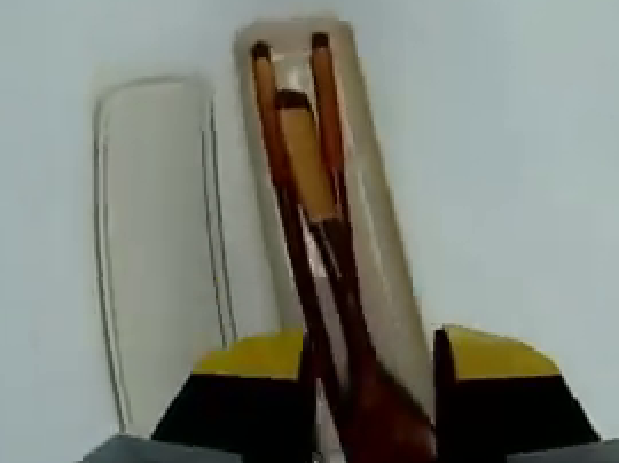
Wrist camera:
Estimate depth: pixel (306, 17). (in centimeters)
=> Pixel (306, 17) sits about 20.8 centimeters away.
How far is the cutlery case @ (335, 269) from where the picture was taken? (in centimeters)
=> Approximately 18.2 centimeters.
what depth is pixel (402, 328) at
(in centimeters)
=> Roughly 17.7 centimeters.
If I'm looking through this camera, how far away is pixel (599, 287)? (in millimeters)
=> I'd estimate 190 millimeters.
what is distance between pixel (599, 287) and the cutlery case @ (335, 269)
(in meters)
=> My estimate is 0.119 meters.
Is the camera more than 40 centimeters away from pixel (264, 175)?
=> no
